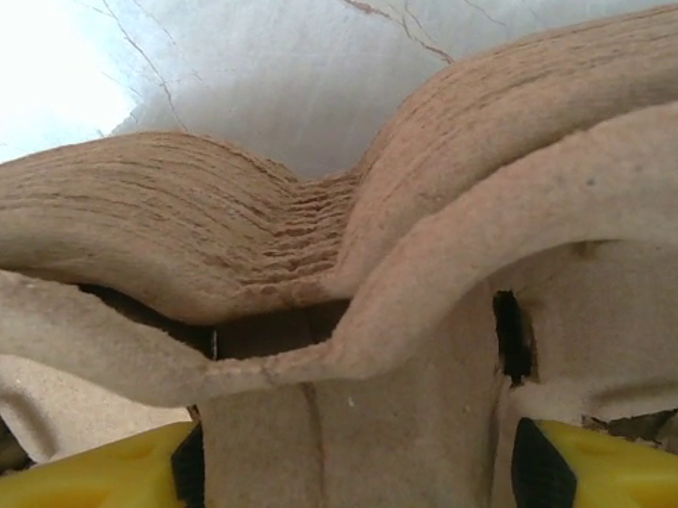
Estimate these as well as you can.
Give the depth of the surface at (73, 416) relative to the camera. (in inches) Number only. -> 4.6
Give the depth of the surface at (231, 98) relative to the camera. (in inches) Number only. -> 5.8
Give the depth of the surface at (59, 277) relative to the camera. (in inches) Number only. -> 2.7
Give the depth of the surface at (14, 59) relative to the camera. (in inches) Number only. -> 5.8
